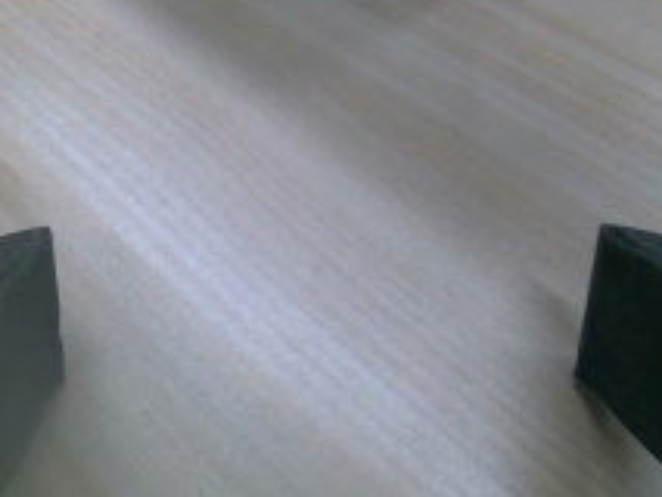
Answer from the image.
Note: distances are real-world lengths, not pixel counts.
Please estimate how far point (x=349, y=147) lies from point (x=340, y=299).
1.2 inches.
how far away is point (x=349, y=147) from the camera in this shot
4.8 inches.
Looking at this photo, what's the depth of point (x=452, y=386)?
4.1 inches.
Can you measure point (x=128, y=464) to point (x=296, y=29)?
3.5 inches.
Which is the far one, point (x=296, y=29) or point (x=66, y=225)?
Point (x=296, y=29).
how far away is point (x=225, y=153) from the camera in this shot
4.7 inches.
How far is point (x=340, y=299) from where the picture was taken?
4.3 inches.
